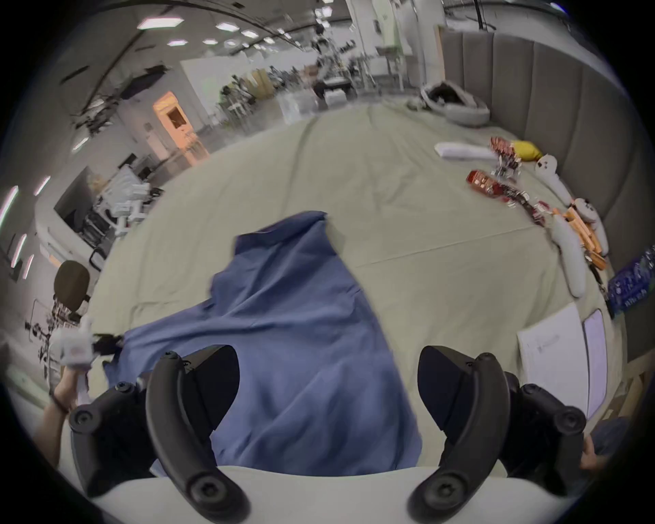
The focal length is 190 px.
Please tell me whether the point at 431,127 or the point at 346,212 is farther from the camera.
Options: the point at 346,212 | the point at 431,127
the point at 431,127
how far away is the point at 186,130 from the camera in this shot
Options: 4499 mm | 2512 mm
4499 mm
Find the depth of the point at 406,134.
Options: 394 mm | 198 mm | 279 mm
394 mm
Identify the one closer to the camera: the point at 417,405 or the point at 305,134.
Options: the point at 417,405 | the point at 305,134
the point at 417,405
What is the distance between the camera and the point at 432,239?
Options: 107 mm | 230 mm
230 mm
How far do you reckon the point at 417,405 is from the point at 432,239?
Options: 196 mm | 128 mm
196 mm
